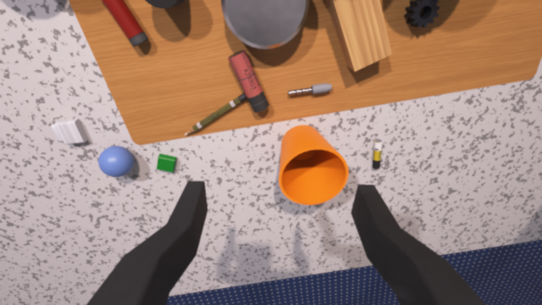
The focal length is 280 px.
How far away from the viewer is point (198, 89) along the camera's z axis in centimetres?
33.7

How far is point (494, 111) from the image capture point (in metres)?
0.38

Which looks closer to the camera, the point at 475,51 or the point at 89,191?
the point at 475,51

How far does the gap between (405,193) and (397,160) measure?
0.07 meters

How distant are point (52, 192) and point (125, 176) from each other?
109 millimetres

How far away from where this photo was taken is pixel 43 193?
39.5cm

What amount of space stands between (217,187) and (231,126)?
102mm

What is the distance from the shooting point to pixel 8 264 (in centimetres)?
45.9

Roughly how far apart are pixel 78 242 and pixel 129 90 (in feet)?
0.93

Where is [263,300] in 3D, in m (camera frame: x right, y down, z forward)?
(-0.045, 0.920, 1.743)

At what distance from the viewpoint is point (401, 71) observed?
1.134 feet

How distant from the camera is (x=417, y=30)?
0.32 meters

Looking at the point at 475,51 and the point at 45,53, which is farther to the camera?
the point at 475,51

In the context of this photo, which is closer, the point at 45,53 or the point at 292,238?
the point at 45,53

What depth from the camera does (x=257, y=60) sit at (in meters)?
0.33

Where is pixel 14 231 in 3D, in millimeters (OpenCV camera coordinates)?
(-389, 120, 425)

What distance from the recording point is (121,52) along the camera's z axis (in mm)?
311
